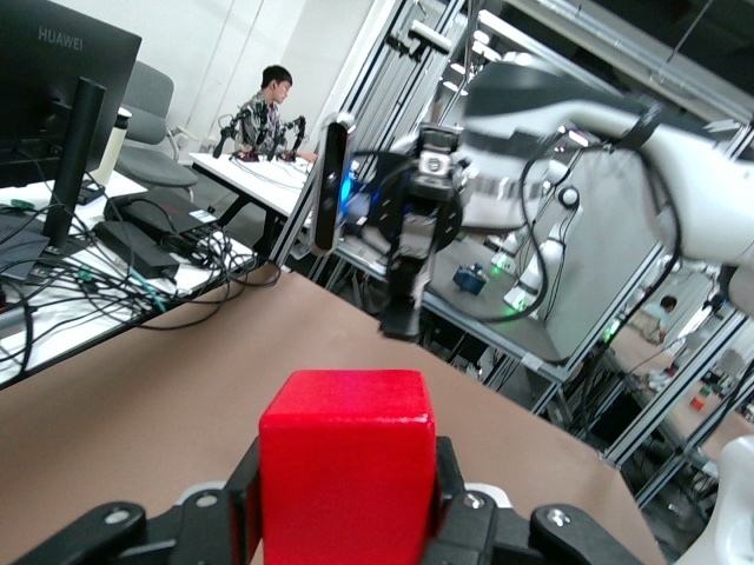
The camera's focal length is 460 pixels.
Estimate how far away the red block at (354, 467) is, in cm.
13.1
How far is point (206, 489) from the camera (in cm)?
12.0
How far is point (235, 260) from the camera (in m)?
1.25
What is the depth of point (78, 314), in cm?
75.3
